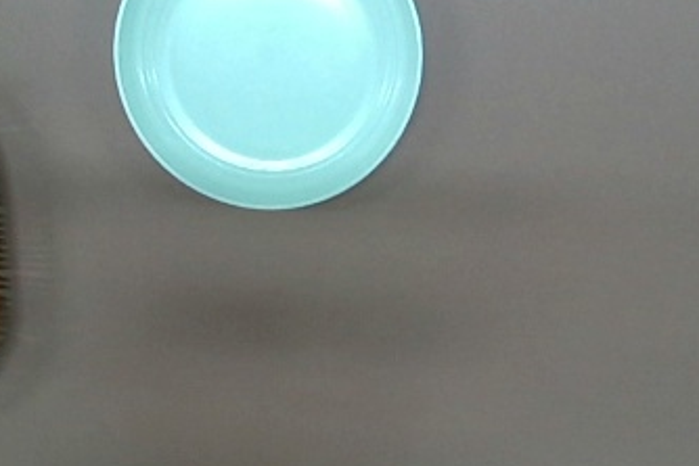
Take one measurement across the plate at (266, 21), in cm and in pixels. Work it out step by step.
Actual size ≈ 19.7 cm
Opposite edges: (114, 53), (421, 53)
Size in pixels = 421 − 114 = 307 px
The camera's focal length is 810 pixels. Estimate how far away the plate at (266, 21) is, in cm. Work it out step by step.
Distance = focal length × actual size / size in pixels = 810 × 19.7 / 307 = 52.0 cm
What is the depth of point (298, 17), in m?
0.53
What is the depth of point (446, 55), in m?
0.55
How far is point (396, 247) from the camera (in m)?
0.57
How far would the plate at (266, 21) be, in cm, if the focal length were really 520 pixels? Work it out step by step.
Distance = focal length × actual size / size in pixels = 520 × 19.7 / 307 = 33.4 cm
